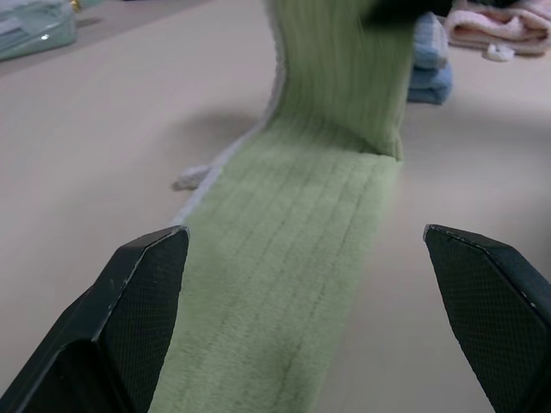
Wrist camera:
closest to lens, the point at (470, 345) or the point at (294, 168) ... point at (470, 345)
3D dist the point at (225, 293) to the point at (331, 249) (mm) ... 63
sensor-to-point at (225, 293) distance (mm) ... 165
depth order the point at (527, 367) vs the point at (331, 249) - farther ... point at (331, 249)
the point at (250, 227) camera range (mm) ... 199
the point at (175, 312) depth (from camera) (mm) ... 88
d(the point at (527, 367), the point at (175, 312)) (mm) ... 76
